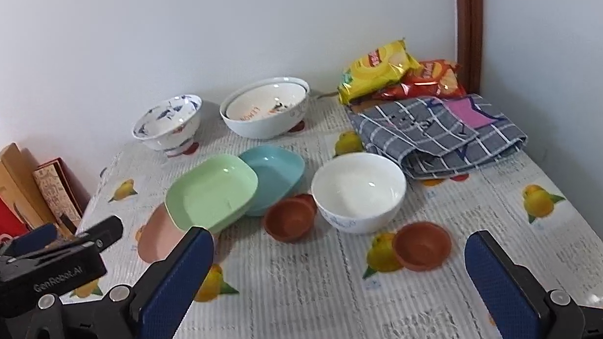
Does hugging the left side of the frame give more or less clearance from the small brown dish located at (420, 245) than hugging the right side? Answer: more
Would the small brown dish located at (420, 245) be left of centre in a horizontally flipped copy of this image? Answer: yes
